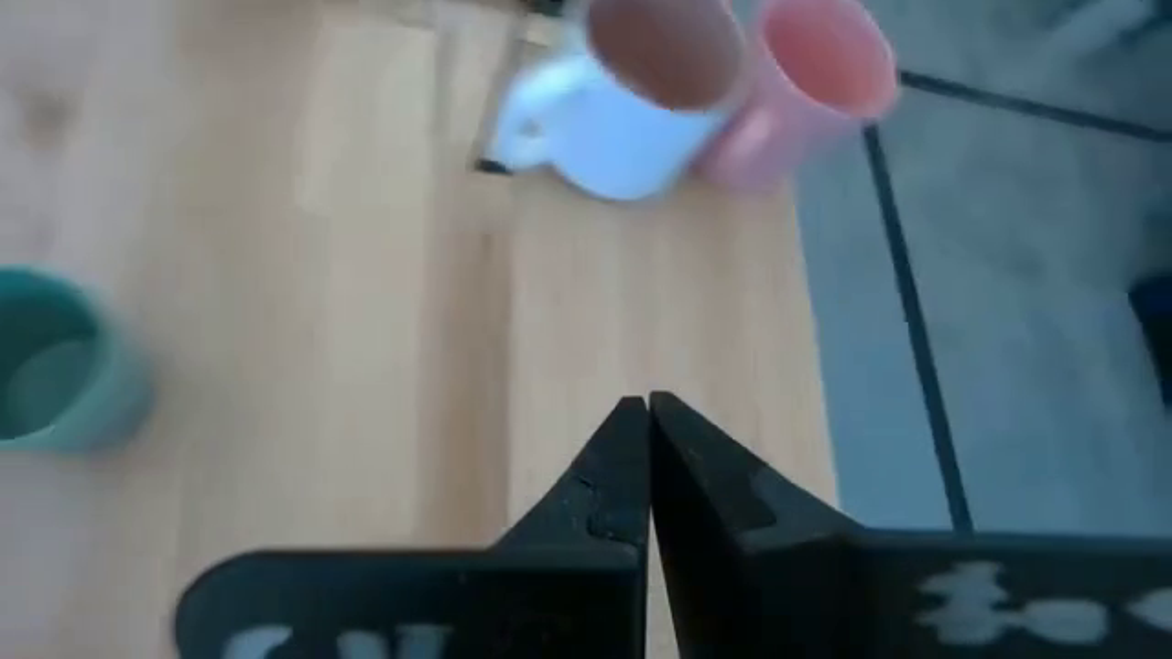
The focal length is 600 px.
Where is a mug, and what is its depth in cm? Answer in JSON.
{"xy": [616, 110], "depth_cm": 27.7}
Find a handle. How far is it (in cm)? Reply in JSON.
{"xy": [539, 90], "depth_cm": 27.4}
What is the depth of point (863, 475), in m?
1.629
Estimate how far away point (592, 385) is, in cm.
31.9
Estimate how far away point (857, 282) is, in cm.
184.8
